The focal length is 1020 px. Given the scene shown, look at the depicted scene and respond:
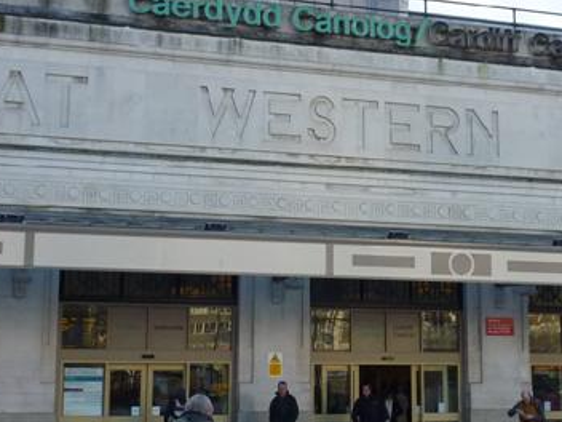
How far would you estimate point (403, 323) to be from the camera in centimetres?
2002

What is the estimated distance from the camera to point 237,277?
19.0 meters

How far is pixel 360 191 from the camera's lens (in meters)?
19.4

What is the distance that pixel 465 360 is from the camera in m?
20.0

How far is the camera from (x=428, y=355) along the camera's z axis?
2007 centimetres

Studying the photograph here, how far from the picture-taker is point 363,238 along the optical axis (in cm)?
1708

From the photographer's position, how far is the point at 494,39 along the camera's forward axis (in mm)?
20916

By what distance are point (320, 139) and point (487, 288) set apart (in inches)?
176

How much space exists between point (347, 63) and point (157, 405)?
7388 millimetres

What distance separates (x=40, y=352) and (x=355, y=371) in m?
5.95

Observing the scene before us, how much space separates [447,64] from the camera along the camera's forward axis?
2037cm

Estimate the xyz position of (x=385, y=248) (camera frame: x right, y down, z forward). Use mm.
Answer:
(1756, 628, 17074)

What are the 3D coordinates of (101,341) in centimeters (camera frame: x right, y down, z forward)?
(-322, 233, 1845)

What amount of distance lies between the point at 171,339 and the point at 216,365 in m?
0.96

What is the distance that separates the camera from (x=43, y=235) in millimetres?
15719

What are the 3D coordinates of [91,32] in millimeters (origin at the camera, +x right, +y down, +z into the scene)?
(-3414, -3217, 18445)

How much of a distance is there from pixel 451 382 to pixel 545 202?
4.10m

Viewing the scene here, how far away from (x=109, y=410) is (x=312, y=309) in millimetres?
4168
